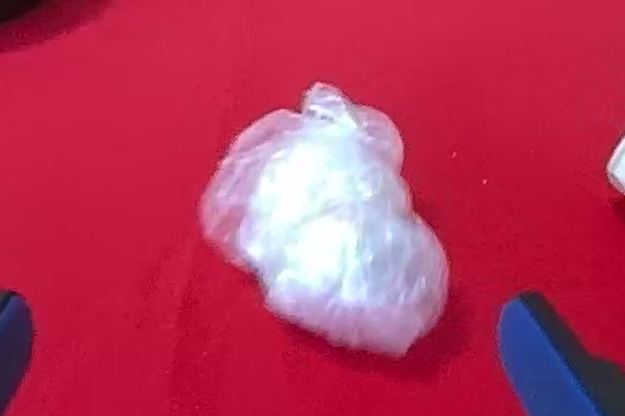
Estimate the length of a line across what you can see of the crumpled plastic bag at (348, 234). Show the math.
Real span ≈ 8.6 cm
Endpoints: (250, 125), (432, 328)
Span in pixels = sqrt((432 - 250)^2 + (328 - 125)^2) = 273 px
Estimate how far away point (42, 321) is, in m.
0.18
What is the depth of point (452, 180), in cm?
23.4
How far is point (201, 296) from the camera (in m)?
0.19
